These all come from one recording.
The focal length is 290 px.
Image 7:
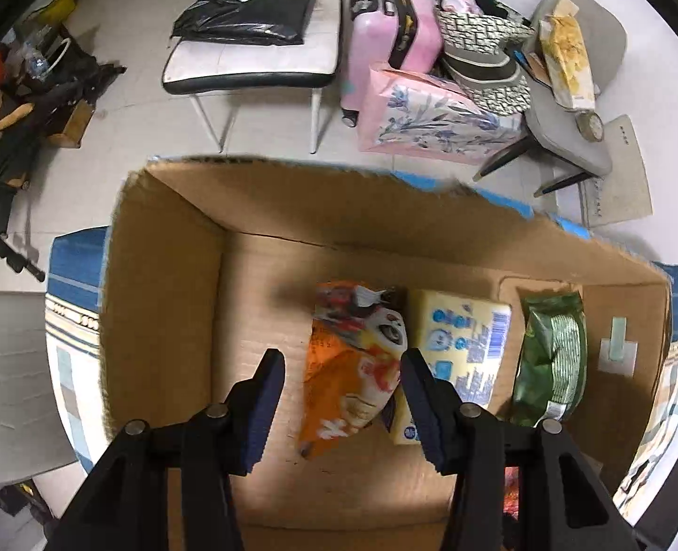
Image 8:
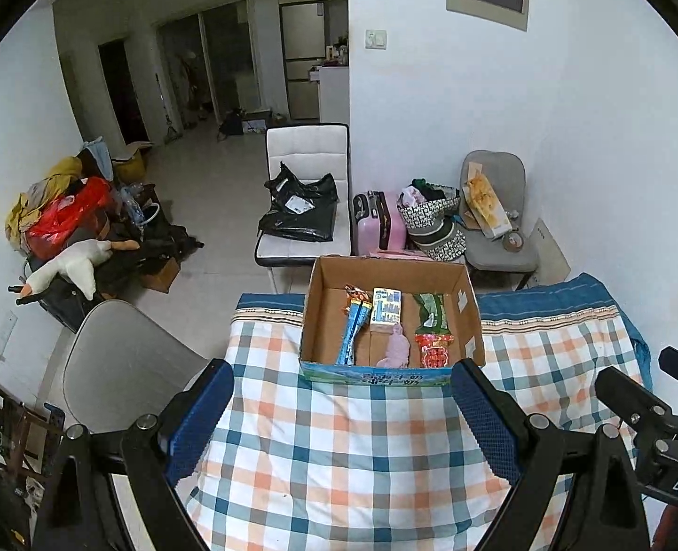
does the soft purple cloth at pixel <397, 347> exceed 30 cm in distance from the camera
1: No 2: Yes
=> 2
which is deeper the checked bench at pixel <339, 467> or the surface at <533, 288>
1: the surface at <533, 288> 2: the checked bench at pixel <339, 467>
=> 1
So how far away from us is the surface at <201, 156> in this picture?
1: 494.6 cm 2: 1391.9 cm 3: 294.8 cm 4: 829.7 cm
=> 3
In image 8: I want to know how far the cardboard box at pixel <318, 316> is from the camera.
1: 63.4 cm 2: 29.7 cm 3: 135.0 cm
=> 1
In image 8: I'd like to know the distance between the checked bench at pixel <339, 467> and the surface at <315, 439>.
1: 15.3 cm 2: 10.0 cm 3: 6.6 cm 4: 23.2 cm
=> 3
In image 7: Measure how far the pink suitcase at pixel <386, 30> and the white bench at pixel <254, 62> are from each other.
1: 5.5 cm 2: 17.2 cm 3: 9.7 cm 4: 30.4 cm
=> 4
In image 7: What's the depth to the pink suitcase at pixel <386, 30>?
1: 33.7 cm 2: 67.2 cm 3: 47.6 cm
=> 3
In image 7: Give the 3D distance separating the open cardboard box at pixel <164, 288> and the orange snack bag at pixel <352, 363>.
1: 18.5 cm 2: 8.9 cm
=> 2
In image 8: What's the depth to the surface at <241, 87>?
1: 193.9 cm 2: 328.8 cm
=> 2
